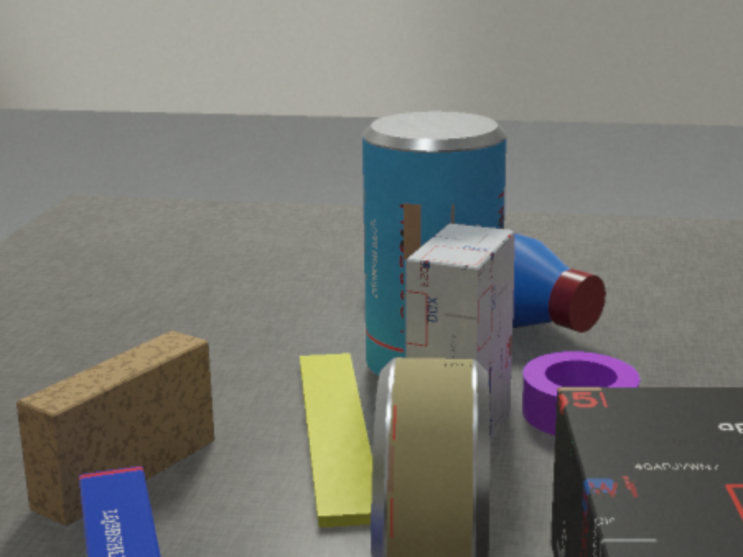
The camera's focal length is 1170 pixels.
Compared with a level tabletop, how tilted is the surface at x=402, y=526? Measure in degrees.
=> 74 deg
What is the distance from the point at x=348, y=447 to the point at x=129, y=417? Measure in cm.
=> 9.2cm
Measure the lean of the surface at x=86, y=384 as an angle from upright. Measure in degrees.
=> 90 deg
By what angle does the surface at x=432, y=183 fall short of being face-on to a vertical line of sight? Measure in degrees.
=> 90 deg
